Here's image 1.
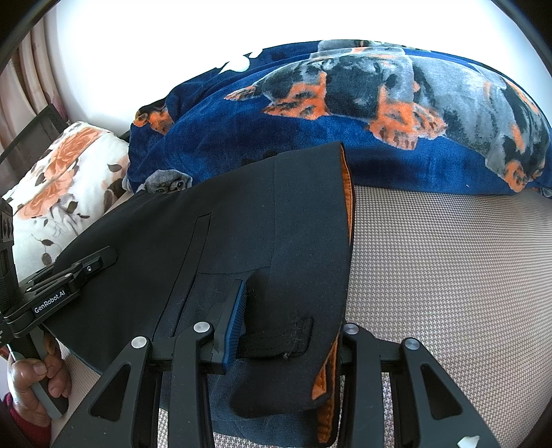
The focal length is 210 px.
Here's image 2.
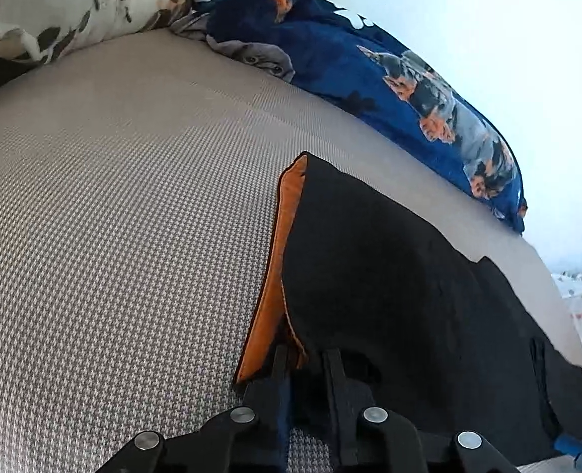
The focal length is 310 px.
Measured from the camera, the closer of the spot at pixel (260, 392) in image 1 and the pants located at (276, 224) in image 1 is the spot at pixel (260, 392) in image 1.
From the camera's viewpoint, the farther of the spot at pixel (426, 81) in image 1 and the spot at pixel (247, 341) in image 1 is the spot at pixel (426, 81) in image 1.
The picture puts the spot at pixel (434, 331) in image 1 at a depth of 3.6 in.
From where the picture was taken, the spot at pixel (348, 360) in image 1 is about 2.5 in away.
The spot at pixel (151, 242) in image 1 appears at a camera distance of 6.3 in.
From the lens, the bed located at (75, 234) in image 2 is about 4.7 in away.
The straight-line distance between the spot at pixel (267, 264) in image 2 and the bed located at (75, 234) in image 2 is 3.9 in.
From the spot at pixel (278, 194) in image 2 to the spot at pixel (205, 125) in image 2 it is 3.7 in.
